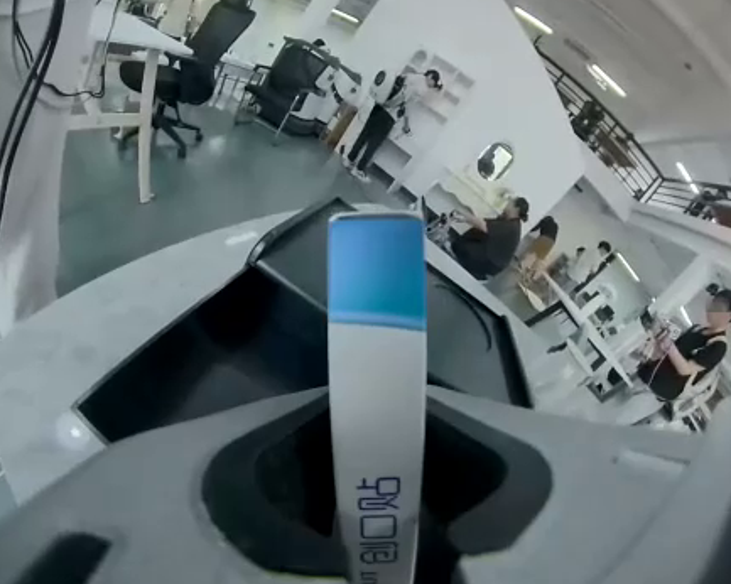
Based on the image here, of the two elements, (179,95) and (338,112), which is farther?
(338,112)

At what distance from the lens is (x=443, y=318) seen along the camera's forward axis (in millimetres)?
225

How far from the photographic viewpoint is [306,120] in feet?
9.000

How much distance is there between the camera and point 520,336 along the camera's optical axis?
1.699 feet

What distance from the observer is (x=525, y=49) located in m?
2.141

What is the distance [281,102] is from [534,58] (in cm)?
338.3

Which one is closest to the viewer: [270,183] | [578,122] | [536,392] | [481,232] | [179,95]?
[536,392]

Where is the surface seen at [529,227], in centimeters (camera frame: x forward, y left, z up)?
(326.7, -242.6, 91.8)

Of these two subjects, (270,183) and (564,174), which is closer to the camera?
(270,183)

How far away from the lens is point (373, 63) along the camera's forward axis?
9.294 feet

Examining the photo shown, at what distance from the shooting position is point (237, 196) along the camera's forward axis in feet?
4.692

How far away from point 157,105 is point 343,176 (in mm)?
1957

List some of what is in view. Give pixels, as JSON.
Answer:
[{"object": "black open box", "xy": [238, 341]}, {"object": "bandage box", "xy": [379, 410]}]

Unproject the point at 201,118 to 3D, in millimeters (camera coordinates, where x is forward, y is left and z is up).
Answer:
(1753, 1503, 1516)

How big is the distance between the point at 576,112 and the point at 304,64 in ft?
17.160

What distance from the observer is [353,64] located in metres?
2.936

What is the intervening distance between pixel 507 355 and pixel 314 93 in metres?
3.323

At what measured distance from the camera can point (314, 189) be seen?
2.105 meters
